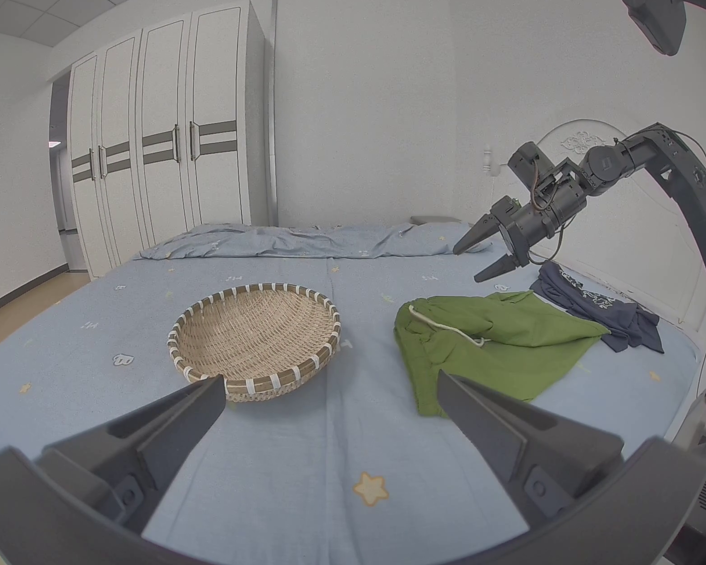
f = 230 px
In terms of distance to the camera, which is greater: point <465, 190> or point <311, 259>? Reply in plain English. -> Measured from the camera, the farther of point <465, 190> and point <311, 259> is point <465, 190>.
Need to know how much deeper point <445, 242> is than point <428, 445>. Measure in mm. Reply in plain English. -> The range offset of point <445, 242> beyond point <428, 445> is 729 mm.
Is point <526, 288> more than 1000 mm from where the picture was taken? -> No.
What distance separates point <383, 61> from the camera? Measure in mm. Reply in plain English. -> Point <383, 61> sits 1404 mm from the camera.
